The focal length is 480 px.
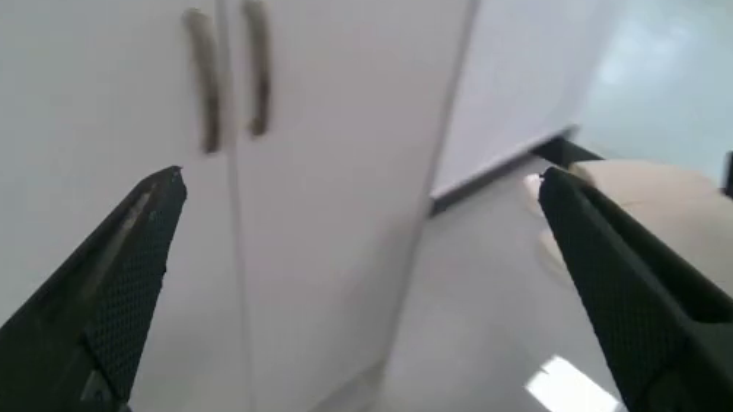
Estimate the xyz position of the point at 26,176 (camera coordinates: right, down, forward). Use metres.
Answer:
(-0.154, -0.013, 0.205)

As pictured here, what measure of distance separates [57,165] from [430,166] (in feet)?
1.109

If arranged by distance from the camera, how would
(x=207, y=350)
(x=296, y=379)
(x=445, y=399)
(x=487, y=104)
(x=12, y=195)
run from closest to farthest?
(x=12, y=195), (x=207, y=350), (x=296, y=379), (x=445, y=399), (x=487, y=104)

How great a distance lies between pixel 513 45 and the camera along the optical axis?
1029mm

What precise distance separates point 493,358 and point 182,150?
83.0 centimetres

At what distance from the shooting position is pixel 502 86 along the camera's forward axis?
3.548 feet

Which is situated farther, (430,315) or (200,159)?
(430,315)

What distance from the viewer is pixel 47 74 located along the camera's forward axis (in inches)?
7.49

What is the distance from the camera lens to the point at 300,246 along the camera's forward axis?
380 mm

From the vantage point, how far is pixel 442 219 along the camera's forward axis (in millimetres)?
1174

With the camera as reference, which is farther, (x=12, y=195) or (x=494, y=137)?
(x=494, y=137)

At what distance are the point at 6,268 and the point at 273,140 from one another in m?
0.159

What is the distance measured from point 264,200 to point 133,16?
0.147 metres

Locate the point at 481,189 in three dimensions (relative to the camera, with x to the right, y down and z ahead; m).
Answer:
(0.298, -0.043, 1.294)

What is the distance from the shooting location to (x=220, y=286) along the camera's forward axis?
1.094 ft

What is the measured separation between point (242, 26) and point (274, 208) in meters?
0.131

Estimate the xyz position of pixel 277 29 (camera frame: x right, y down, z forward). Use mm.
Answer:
(-50, -98, 264)

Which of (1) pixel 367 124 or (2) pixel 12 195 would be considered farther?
(1) pixel 367 124

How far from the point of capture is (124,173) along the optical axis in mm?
238

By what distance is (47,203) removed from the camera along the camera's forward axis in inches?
8.53

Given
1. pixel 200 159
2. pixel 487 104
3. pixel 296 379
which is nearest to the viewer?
pixel 200 159

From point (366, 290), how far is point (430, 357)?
466 mm

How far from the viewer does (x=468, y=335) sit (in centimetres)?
96.7
